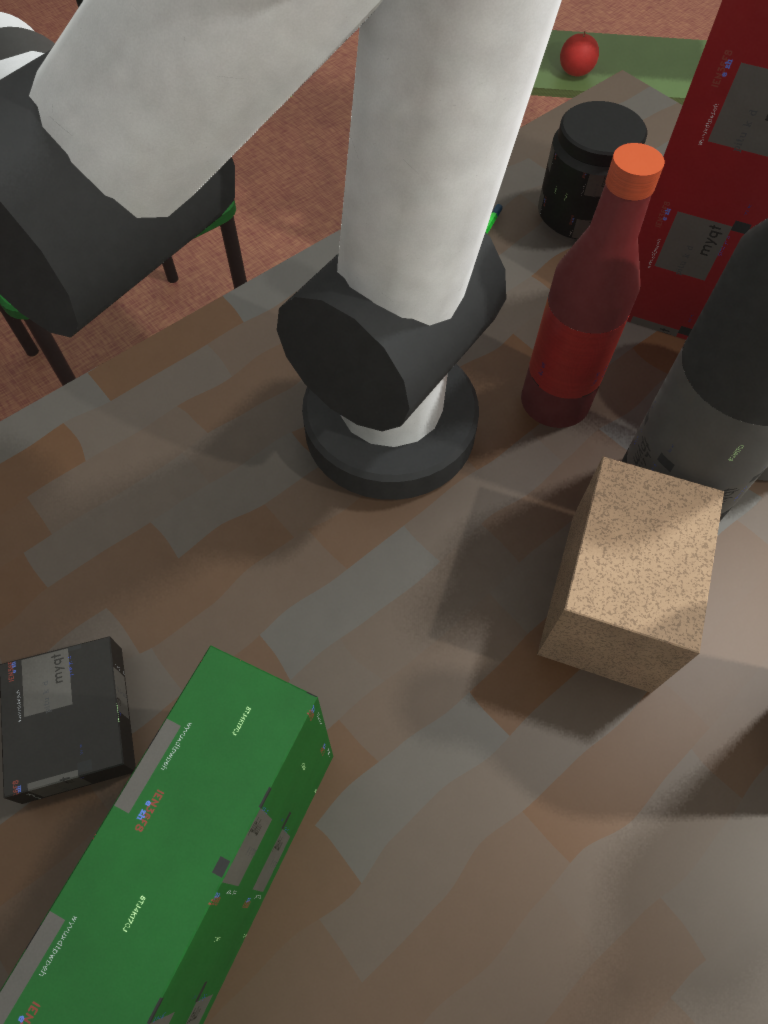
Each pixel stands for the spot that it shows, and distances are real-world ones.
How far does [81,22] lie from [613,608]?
15.77 inches

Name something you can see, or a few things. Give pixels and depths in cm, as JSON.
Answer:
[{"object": "jar", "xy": [584, 162], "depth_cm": 66.3}, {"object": "bottle", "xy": [592, 295], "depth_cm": 49.8}]

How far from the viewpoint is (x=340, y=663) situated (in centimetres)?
52.3

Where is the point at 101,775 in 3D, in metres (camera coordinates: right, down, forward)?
(-0.180, 0.168, 0.469)

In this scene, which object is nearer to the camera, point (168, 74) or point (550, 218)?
point (168, 74)

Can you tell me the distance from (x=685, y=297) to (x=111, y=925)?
2.013 feet

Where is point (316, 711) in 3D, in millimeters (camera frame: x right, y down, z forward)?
(-34, 101, 371)

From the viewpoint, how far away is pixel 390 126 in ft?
1.096

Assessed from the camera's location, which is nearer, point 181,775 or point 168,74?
point 168,74

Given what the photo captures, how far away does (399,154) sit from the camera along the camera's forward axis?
13.49 inches

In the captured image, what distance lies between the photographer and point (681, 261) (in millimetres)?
609

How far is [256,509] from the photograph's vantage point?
22.94 inches

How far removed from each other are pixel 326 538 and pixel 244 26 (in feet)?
1.172

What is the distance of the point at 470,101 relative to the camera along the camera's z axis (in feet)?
1.033

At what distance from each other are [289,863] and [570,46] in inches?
58.91

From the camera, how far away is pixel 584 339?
1.736ft

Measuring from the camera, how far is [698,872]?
460 millimetres

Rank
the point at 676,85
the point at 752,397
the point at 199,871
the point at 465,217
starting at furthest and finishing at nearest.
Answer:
the point at 676,85 → the point at 752,397 → the point at 465,217 → the point at 199,871
